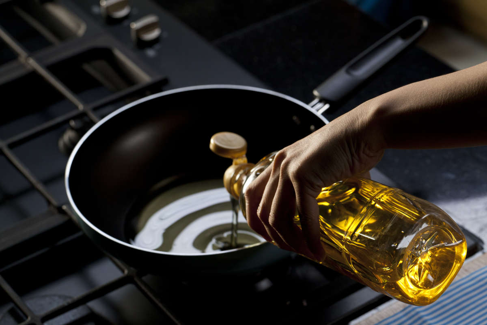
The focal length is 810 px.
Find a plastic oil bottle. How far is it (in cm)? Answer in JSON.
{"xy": [369, 229], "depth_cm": 67.1}
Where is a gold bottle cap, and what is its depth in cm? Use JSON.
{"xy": [228, 144], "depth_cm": 77.4}
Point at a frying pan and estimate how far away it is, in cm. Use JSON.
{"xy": [186, 153], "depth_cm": 93.3}
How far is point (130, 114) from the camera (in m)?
0.89
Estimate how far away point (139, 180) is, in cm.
90.7
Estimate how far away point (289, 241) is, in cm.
68.6
